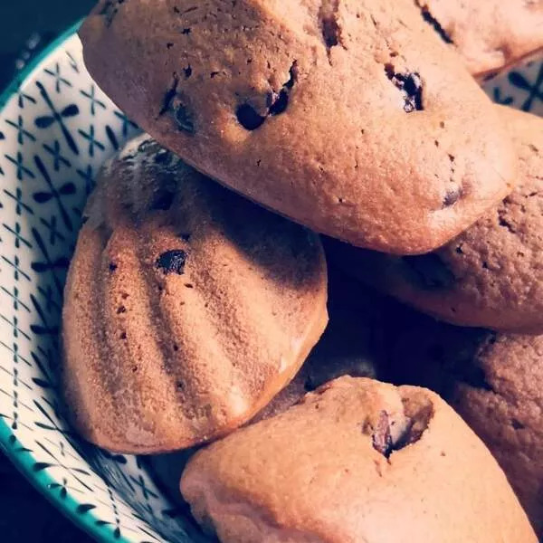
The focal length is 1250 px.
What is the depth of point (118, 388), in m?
0.221
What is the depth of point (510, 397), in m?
0.240
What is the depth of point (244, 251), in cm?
22.7
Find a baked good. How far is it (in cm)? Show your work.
Location: (182, 307)
Opposite edges: (152, 451), (209, 179)
Size in pixels = √((209 - 152)² + (451 - 179)²) = 278 px
Actual size ≈ 5.0 cm
Depth = focal length · actual size / size in pixels = 1250 · 5.0 / 278 = 22.5 cm
